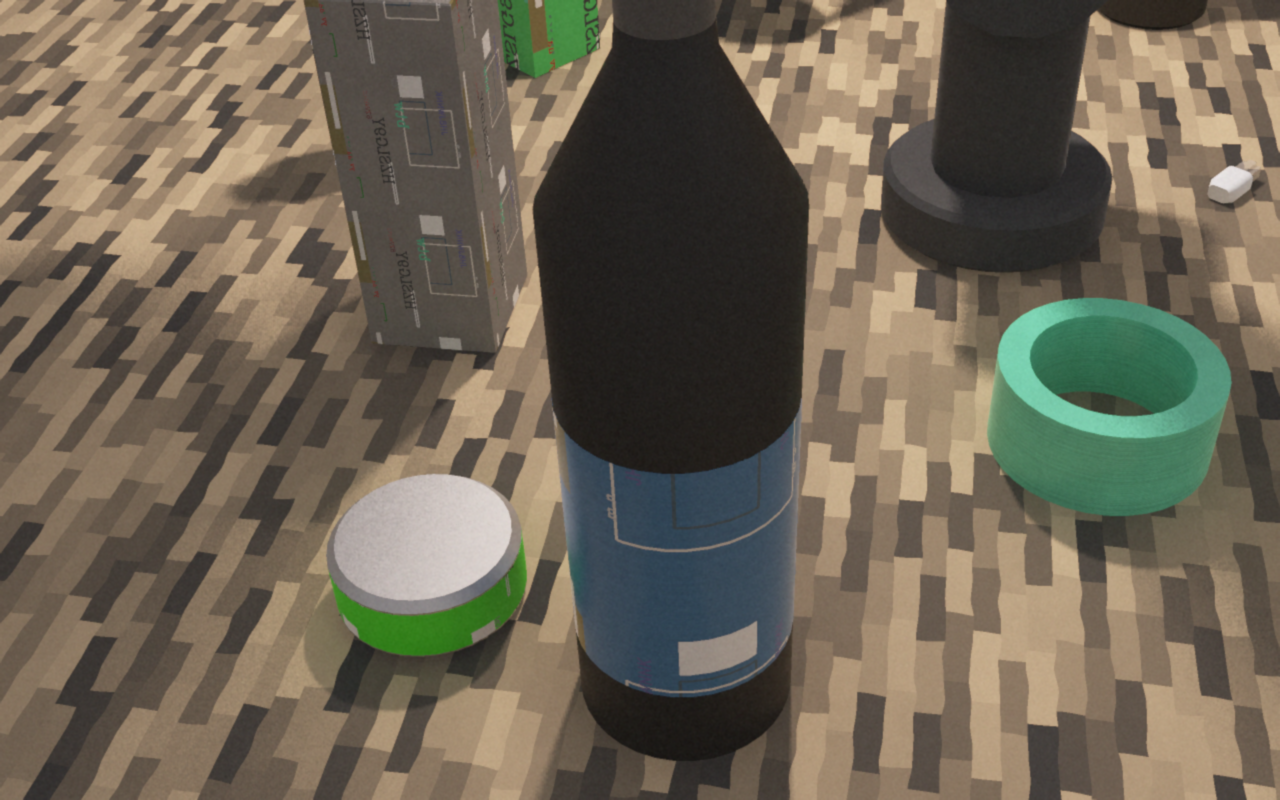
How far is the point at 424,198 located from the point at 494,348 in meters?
0.096

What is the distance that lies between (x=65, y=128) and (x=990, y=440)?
2.191ft

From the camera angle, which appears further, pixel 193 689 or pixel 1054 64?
pixel 1054 64

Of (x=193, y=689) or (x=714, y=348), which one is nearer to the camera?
(x=714, y=348)

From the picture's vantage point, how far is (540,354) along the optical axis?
786 millimetres

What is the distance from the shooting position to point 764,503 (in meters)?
0.504

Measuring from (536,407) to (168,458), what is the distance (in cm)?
18.6

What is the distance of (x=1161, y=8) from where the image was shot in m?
1.034

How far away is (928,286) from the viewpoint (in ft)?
2.687

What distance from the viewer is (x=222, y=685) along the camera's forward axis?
619mm

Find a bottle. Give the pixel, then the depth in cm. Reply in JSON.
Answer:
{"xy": [676, 386], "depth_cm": 45.6}

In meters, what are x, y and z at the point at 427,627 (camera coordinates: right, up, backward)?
(-0.089, -0.095, -0.609)

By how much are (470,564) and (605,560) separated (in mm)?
116

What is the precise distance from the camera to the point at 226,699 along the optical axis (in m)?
0.613

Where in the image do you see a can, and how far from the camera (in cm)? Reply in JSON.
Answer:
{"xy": [427, 565], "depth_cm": 61.9}

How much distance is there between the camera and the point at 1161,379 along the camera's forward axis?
0.714 m

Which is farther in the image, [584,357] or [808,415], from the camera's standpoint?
[808,415]

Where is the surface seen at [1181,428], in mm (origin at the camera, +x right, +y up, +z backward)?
(240, -13, -647)

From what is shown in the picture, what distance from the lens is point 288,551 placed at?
0.679 metres
